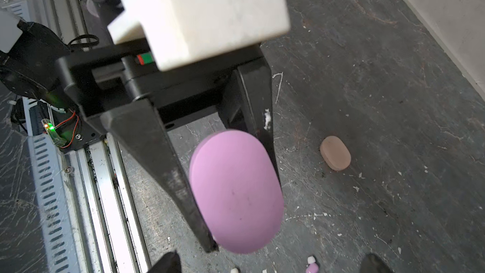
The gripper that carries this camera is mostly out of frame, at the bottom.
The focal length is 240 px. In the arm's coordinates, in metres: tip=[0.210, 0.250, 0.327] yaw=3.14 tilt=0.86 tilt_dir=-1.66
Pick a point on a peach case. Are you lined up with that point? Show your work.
Peach case: at (334, 152)
Going straight down, the gripper lands at: (250, 241)
Offset right in the picture ≈ 0.143 m
Offset up in the picture ≈ 0.132 m
Picture right, in the arm's axes = (cos(yaw), sin(yaw)) = (cos(3.14), sin(3.14)) = (-1.000, 0.002)
Picture up, in the arm's axes = (-sin(yaw), cos(yaw)) = (-0.002, -1.000)
Move = offset right × picture right + offset up × picture up = 0.143 × (-1.000, 0.002) + 0.132 × (-0.002, -1.000) = (-0.143, -0.132) m
Goal = tip + move = (0.210, 0.250) + (-0.143, -0.132) = (0.067, 0.118) m
Distance to move = √((-0.143)² + (-0.132)²) = 0.195 m
Lined up (within 0.02 m)? 0.195 ≥ 0.02, so no
